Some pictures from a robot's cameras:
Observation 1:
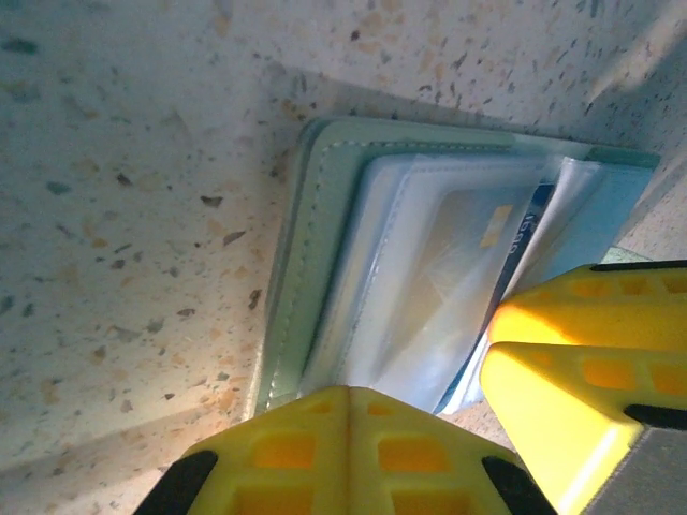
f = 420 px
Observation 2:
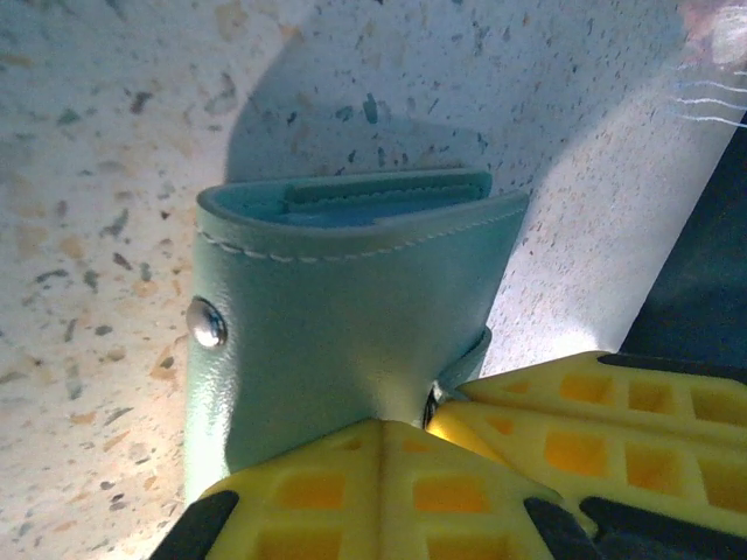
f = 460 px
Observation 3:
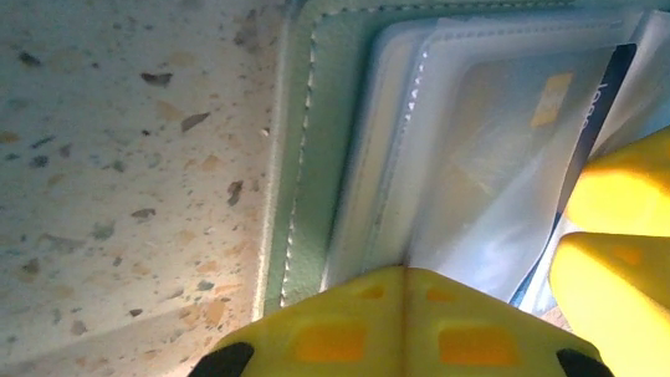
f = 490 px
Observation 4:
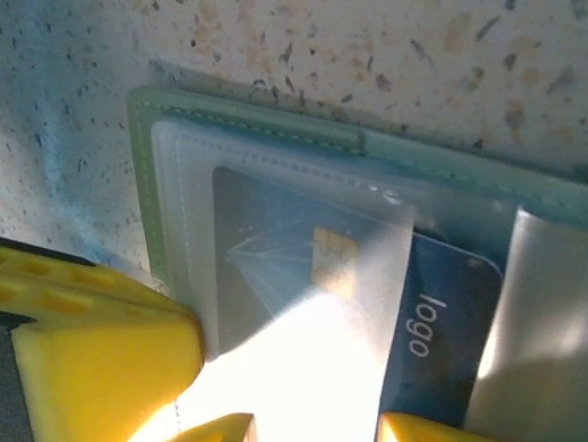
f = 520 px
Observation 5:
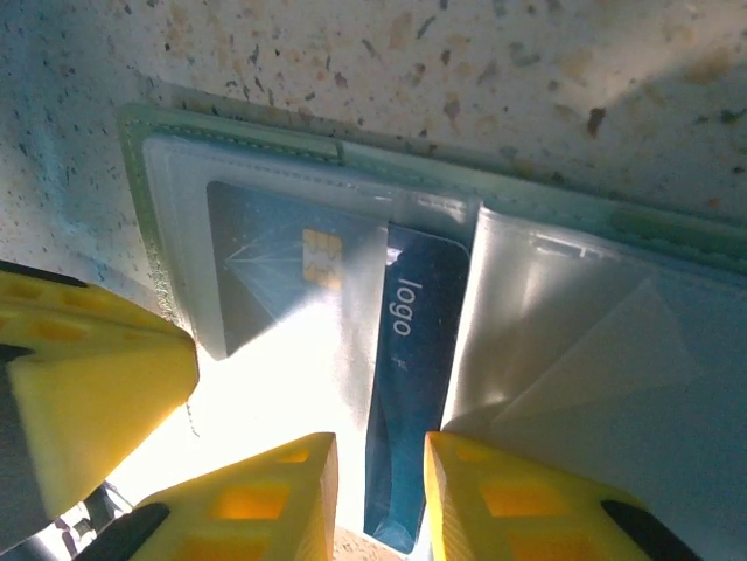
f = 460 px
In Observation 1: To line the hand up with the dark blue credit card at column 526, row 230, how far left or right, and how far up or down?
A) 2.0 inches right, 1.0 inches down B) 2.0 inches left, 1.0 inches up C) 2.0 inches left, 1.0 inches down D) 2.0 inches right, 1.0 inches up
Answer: D
